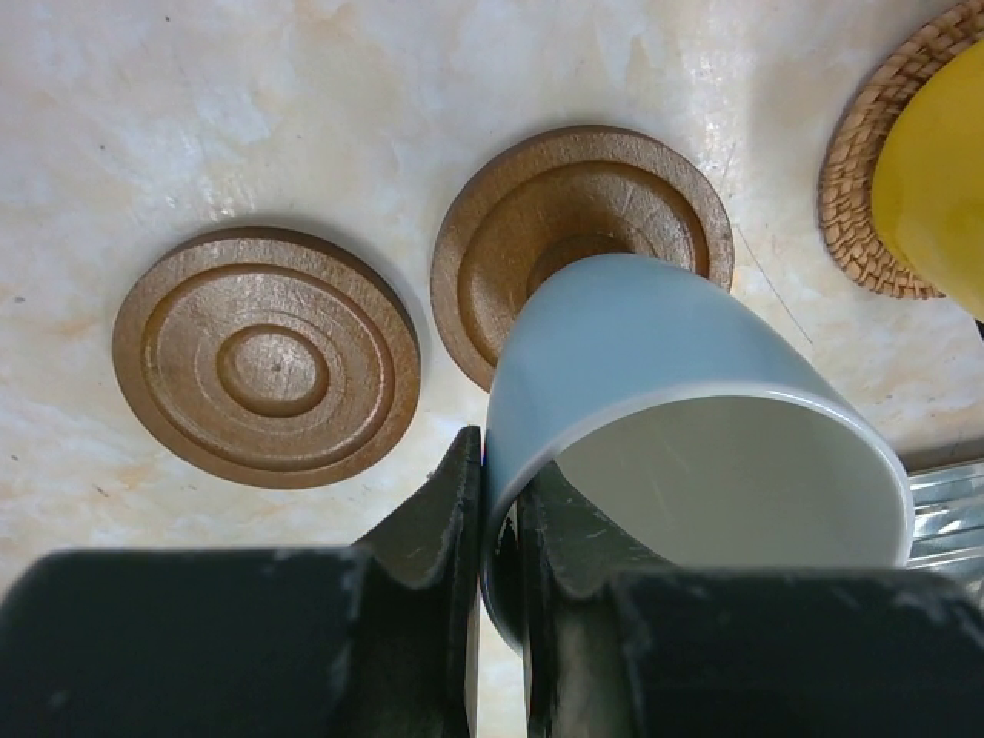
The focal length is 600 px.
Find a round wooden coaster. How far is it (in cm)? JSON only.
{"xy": [268, 357], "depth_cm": 22.2}
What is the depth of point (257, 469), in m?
0.245
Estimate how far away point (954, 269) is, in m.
0.174
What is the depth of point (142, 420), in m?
0.226
